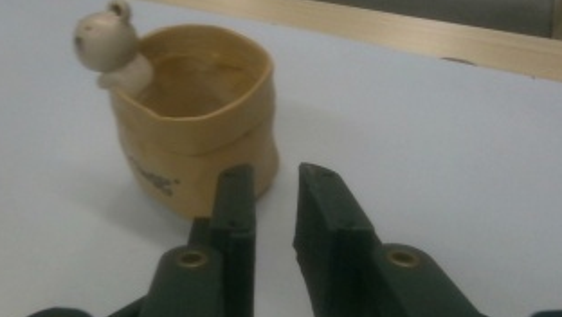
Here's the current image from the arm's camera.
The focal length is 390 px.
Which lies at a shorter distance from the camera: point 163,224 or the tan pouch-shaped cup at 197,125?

I'd say the tan pouch-shaped cup at 197,125.

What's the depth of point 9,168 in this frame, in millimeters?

Close to 237 mm.

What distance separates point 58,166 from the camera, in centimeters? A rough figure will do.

That's 24 cm.

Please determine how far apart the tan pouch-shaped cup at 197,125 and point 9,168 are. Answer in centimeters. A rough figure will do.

It's about 17 cm.

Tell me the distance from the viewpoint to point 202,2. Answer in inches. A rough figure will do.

Somewhere near 17 in.

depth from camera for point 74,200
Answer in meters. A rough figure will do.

Its depth is about 0.22 m.

